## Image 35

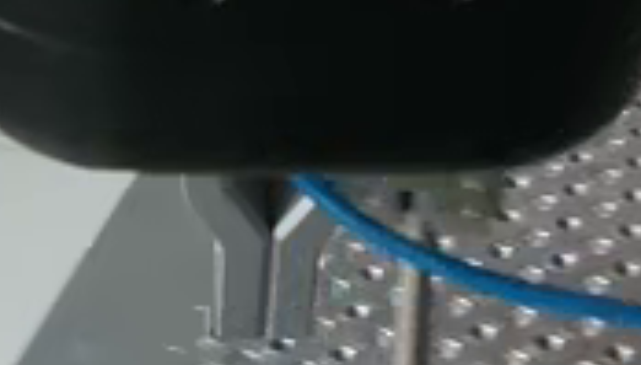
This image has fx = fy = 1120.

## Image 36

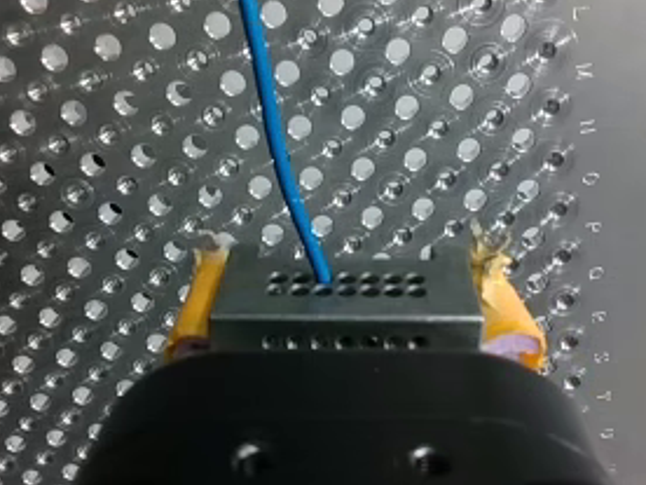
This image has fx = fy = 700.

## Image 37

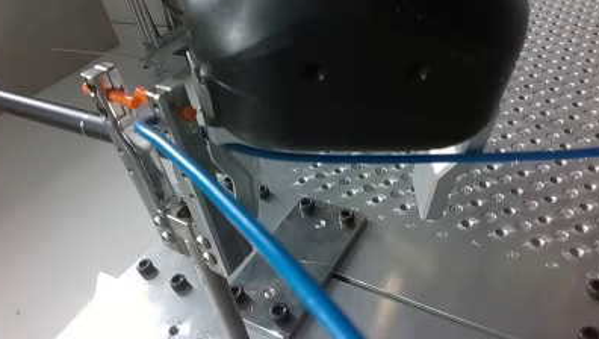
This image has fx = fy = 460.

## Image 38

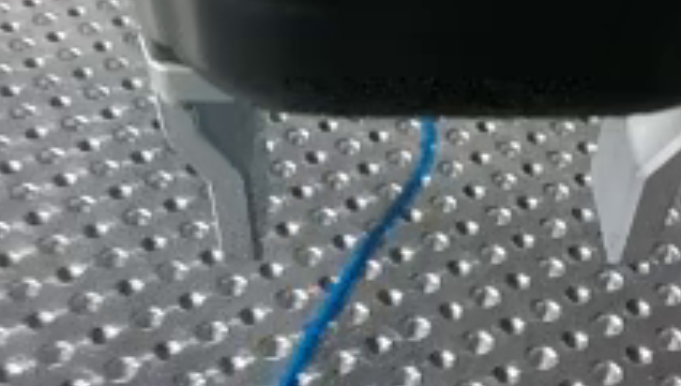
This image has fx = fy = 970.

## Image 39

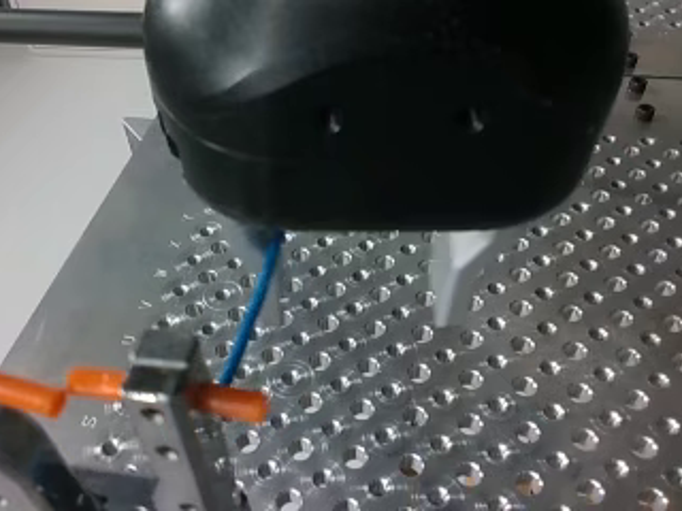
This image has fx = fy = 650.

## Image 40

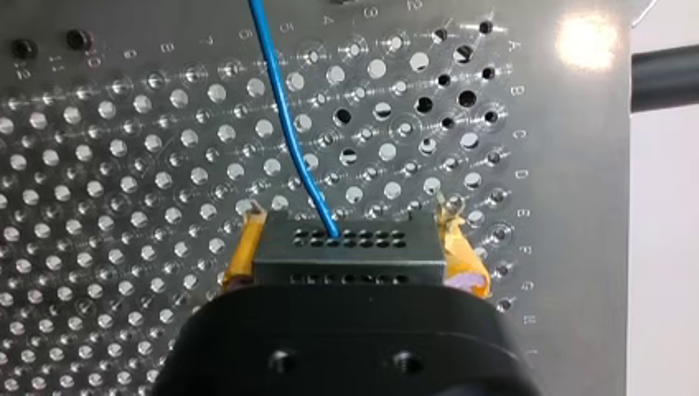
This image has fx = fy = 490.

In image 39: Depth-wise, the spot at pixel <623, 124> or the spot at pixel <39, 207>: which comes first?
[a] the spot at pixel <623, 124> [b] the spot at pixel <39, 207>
[a]
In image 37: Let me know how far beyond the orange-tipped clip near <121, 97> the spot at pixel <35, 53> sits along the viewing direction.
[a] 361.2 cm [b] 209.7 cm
[b]
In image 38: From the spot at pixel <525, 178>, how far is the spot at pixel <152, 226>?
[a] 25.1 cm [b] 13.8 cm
[b]
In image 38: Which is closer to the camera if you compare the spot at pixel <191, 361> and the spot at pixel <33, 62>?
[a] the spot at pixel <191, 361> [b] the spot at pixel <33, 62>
[a]
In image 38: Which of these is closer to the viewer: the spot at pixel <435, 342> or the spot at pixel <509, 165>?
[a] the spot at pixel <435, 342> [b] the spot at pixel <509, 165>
[a]
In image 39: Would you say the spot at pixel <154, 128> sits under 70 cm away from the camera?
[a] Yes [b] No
[a]
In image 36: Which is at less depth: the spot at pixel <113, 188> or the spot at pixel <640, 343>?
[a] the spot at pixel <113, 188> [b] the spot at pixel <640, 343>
[a]
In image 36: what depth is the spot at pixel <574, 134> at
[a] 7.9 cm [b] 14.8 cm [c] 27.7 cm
[c]
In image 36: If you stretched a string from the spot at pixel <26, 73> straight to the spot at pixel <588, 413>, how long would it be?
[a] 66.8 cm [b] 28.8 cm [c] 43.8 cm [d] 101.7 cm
[b]
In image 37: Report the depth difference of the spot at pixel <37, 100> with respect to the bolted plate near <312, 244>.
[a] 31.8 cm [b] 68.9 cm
[a]
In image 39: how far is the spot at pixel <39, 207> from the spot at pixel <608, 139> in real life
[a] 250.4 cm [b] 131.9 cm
[b]
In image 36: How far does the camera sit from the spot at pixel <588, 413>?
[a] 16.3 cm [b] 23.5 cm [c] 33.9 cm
[c]
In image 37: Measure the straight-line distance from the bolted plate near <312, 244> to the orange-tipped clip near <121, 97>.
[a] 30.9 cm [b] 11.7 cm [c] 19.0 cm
[c]
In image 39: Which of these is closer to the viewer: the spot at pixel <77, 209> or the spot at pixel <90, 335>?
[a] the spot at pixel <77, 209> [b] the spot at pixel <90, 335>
[b]
